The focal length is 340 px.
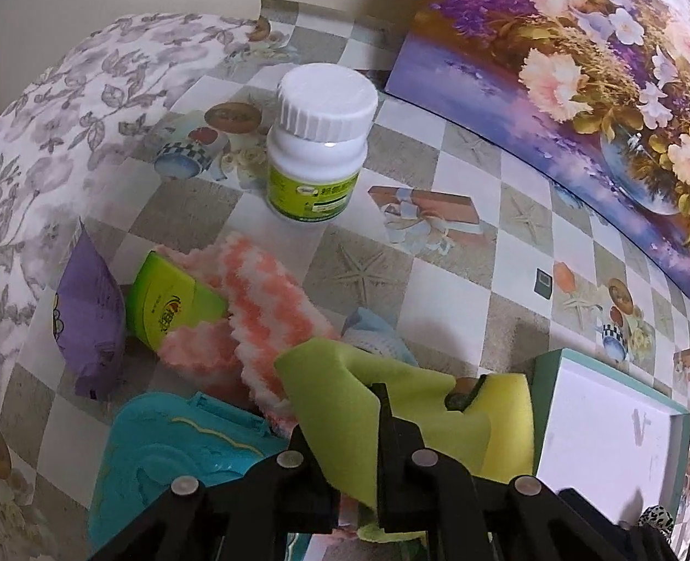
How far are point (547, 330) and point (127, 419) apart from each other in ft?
0.95

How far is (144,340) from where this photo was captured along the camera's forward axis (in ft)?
0.53

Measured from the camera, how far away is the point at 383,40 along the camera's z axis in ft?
1.00

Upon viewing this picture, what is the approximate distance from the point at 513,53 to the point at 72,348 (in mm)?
406

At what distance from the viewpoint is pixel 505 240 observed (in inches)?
10.51

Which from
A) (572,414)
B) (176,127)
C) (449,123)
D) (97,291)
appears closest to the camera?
(97,291)

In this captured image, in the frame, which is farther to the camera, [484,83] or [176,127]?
[484,83]

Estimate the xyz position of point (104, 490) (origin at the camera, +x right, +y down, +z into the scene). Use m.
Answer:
(-0.086, 0.071, 0.078)

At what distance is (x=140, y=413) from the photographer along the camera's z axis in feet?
0.31

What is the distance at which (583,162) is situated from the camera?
11.44 inches

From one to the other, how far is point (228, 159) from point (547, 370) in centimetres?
29.2

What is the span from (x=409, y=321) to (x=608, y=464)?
0.801 ft

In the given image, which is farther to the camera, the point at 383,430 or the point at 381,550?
the point at 381,550

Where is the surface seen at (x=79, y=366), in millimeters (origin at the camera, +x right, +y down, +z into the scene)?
(-129, 38, 122)

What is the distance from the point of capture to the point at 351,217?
0.24 meters

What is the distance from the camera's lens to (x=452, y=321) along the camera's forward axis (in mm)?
228

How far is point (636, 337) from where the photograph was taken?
0.875ft

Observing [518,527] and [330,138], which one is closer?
[518,527]

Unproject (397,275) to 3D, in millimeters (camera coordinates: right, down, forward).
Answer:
(36, -4, 233)

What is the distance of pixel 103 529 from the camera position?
0.234 feet

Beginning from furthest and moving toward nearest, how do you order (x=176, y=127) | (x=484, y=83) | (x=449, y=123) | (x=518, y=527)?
(x=449, y=123) → (x=484, y=83) → (x=176, y=127) → (x=518, y=527)

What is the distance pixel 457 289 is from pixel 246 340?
0.532ft

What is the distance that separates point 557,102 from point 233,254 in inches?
13.17
